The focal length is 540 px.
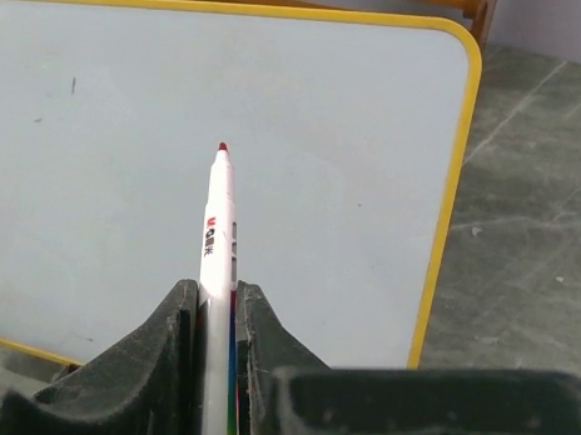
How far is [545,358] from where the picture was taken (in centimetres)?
43.3

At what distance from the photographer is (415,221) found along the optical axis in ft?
1.049

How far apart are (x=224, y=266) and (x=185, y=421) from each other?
47 millimetres

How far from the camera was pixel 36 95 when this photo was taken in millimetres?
357

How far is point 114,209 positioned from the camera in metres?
0.368

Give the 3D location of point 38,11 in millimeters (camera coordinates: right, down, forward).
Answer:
(-164, -134, 340)

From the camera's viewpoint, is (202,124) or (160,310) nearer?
(160,310)

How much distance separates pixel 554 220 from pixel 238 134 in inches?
12.64

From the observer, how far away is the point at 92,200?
37.0 cm

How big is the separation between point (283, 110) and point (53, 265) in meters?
0.215

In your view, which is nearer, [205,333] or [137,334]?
[137,334]

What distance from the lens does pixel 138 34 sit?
12.88 inches

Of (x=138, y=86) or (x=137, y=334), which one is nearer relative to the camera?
(x=137, y=334)

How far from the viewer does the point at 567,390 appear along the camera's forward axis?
1.45 inches

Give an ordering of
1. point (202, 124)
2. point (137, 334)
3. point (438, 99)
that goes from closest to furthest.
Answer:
point (137, 334) < point (438, 99) < point (202, 124)

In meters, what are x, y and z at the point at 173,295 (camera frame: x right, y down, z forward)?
(-0.030, 0.020, 0.135)

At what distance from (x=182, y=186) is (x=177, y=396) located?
26.3 centimetres

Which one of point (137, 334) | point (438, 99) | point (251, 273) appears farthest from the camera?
point (251, 273)

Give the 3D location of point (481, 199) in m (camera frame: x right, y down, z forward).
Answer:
(0.176, -0.017, 0.522)

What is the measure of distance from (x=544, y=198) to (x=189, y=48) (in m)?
0.361

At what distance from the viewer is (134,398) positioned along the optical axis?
7.0cm

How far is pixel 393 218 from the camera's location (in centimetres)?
32.2
